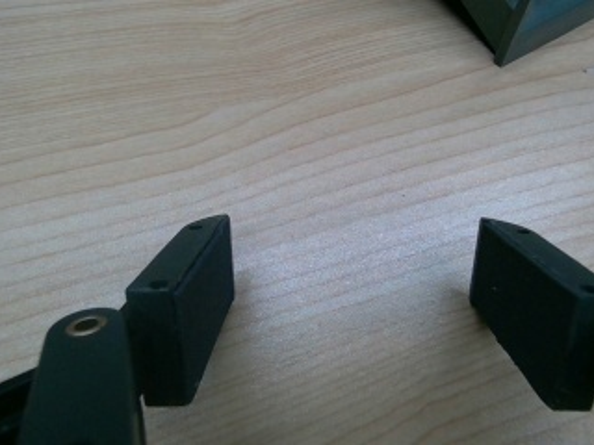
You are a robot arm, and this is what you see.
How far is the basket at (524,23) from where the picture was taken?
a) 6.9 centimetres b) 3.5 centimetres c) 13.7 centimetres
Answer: c
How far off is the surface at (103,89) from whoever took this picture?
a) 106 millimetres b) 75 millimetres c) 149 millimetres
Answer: c
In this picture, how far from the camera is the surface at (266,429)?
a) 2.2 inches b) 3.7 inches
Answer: b
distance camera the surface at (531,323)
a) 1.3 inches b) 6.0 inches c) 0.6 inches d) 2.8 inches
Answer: d
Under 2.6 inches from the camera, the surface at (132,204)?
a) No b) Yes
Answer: a
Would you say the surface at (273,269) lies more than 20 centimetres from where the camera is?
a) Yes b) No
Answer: b
